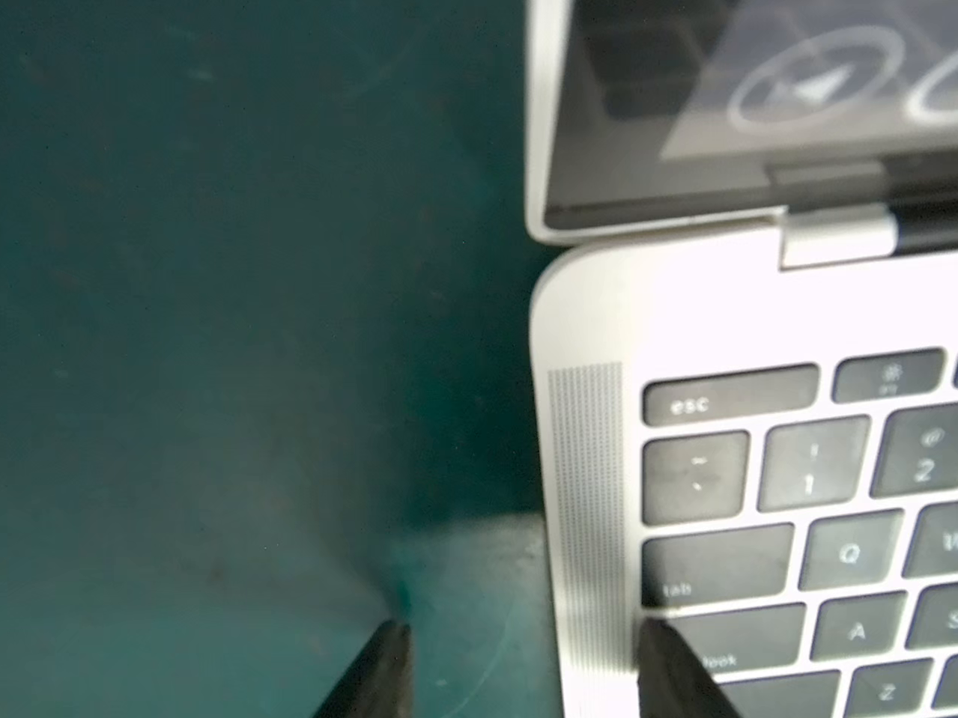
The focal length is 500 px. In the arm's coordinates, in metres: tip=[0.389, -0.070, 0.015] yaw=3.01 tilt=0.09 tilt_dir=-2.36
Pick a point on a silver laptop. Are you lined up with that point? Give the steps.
Silver laptop: pixel (891, 160)
Spot straight below the gripper: (526, 622)
Offset right in the picture ≈ 0.048 m
Offset up in the picture ≈ 0.082 m
Picture right, in the arm's axes = (cos(yaw), sin(yaw)) = (cos(3.01), sin(3.01)) = (-0.991, 0.131)
Picture up, in the arm's axes = (-sin(yaw), cos(yaw)) = (-0.131, -0.991)
Move = offset right × picture right + offset up × picture up = 0.048 × (-0.991, 0.131) + 0.082 × (-0.131, -0.991) = (-0.058, -0.075) m
Target = tip + move = (0.389, -0.070) + (-0.058, -0.075) = (0.331, -0.145) m
Distance to move = √((-0.058)² + (-0.075)²) = 0.095 m
Lined up (within 0.02 m)? 0.095 ≥ 0.02, so no
